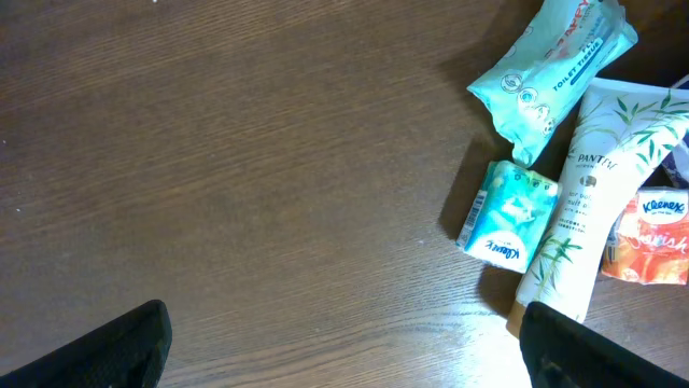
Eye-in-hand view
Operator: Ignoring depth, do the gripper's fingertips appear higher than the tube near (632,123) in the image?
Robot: No.
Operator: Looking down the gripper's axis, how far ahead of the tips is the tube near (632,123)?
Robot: Around 17.3 centimetres.
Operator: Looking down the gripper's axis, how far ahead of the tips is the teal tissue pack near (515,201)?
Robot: Around 16.3 centimetres.
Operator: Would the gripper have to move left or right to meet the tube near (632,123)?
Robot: Right.
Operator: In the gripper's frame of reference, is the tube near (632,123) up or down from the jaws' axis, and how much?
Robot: 1.4 centimetres up.
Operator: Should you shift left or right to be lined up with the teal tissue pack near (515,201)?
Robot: Right.
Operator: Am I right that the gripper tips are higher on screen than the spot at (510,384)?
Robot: Yes.
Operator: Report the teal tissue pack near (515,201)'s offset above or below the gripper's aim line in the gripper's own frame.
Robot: 4.2 centimetres down.
